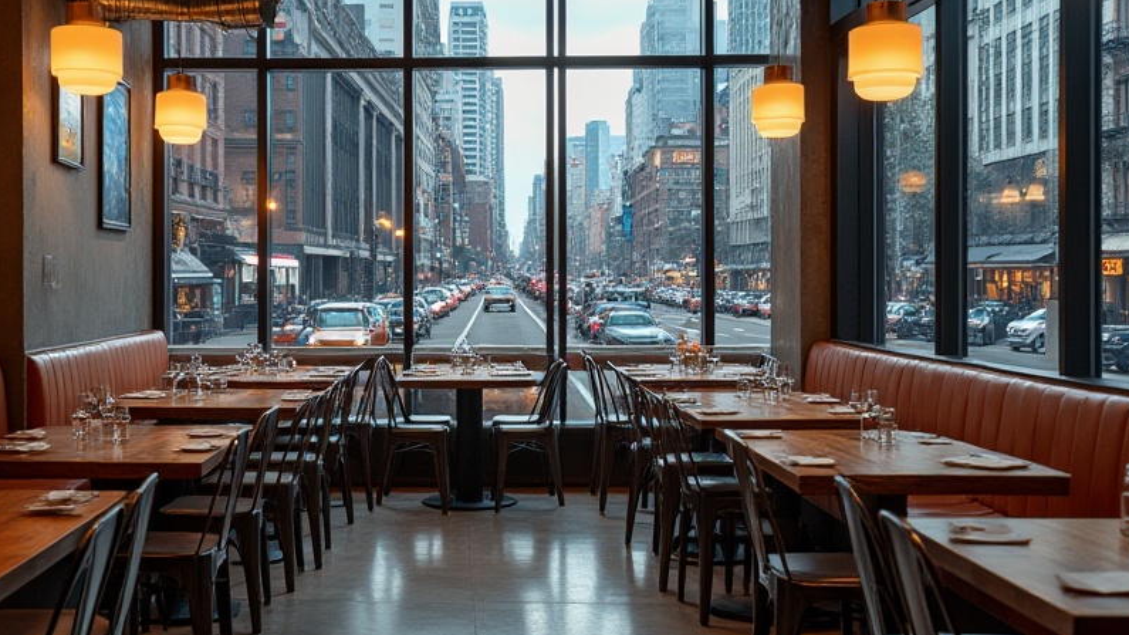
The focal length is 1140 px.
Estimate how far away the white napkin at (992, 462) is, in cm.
401.2
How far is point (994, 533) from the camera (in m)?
2.948
